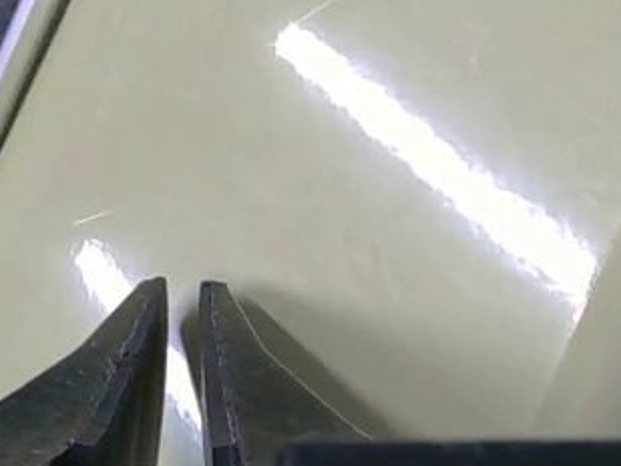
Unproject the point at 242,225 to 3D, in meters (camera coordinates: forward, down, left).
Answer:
(0.153, -0.001, 0.014)

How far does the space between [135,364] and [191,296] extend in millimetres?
46

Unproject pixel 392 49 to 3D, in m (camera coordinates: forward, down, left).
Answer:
(0.148, -0.034, -0.015)

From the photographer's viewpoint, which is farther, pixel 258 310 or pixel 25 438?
pixel 258 310

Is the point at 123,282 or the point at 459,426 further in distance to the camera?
the point at 123,282

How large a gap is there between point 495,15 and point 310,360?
6.9 centimetres

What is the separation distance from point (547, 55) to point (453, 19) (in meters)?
0.018

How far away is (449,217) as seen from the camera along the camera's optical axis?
0.452 feet

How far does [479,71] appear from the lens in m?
0.141

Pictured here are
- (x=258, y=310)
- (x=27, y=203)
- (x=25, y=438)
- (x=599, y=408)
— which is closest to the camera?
(x=25, y=438)

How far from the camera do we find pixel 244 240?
15.3 cm

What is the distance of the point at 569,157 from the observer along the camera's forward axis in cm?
13.2

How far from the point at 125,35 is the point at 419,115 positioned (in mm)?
71

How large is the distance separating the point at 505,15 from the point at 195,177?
0.215 feet

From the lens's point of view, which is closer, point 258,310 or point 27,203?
point 258,310

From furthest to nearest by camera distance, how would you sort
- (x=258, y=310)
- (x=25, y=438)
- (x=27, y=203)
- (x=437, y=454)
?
(x=27, y=203), (x=258, y=310), (x=25, y=438), (x=437, y=454)

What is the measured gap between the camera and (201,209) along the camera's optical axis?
15.7cm

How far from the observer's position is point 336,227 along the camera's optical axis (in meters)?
0.146

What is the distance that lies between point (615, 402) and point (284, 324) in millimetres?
55

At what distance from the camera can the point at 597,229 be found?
129 millimetres

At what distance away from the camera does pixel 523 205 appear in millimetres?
134

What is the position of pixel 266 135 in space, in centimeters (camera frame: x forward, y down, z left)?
(15.5, -1.9, 0.9)

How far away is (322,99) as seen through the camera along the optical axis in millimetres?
152
